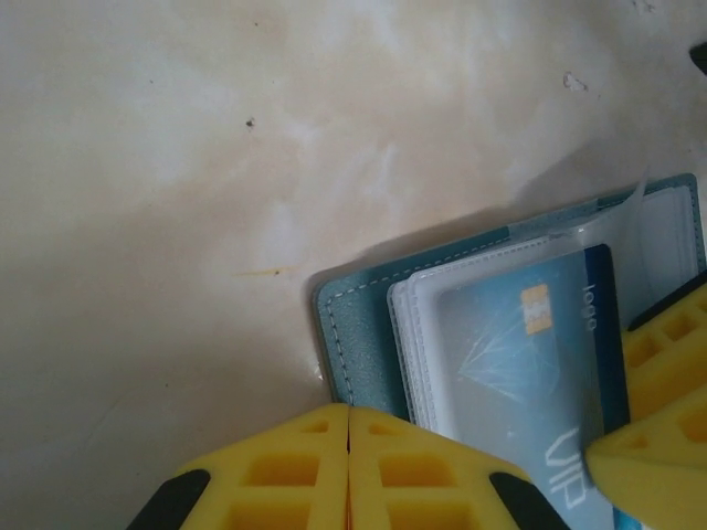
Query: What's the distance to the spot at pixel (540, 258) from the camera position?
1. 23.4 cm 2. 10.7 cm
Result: 2
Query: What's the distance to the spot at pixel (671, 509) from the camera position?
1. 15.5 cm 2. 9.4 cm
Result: 2
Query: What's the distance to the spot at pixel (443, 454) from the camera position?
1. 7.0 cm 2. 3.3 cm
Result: 1
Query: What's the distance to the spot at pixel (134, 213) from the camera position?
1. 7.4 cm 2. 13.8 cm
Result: 1
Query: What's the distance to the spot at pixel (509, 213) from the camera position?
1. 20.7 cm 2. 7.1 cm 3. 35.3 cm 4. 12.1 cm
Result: 4
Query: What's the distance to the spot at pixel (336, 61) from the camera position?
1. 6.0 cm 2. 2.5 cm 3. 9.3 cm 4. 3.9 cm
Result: 3
